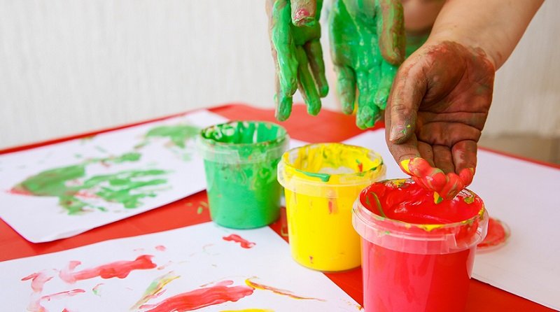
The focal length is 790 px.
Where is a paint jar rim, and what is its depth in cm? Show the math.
Pixel: (418, 232)
Opposite edges: (353, 225), (485, 235)
Apparent size = √((485 - 353)² + (235 - 225)²) = 132 px
Real size ≈ 7.0 cm
Depth = focal length × real size / apparent size = 790 × 7.0 / 132 = 41.9 cm
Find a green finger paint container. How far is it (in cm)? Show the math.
Pixel: (243, 171)
Opposite edges: (243, 122), (243, 227)
Apparent size = 227 - 122 = 105 px
Real size ≈ 7.3 cm
Depth = focal length × real size / apparent size = 790 × 7.3 / 105 = 54.9 cm
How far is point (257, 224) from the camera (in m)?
0.552
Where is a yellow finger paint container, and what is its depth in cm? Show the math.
Pixel: (325, 201)
Opposite edges: (318, 270), (332, 143)
Apparent size = √((332 - 318)² + (270 - 143)²) = 128 px
Real size ≈ 8.0 cm
Depth = focal length × real size / apparent size = 790 × 8.0 / 128 = 49.4 cm
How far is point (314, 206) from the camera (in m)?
0.486
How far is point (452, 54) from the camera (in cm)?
49.7
